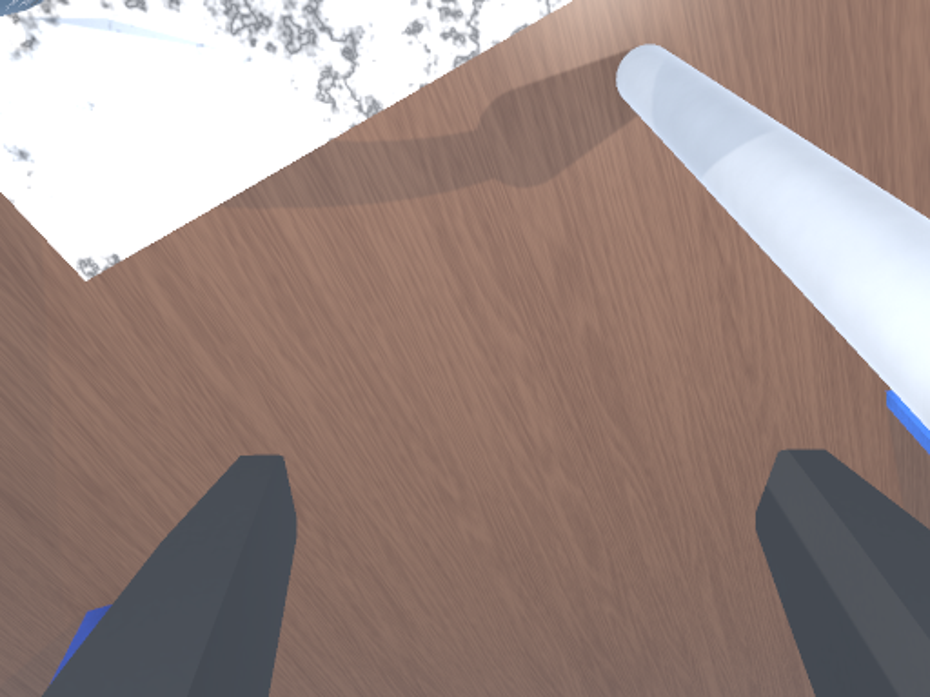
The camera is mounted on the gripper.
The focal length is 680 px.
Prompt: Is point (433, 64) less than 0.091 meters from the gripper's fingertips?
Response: no

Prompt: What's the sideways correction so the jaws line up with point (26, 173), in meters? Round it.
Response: 0.18 to the left

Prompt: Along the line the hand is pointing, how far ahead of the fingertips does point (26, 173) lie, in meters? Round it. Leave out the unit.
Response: 0.21

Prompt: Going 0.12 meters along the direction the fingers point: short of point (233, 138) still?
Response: yes

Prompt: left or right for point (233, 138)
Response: left

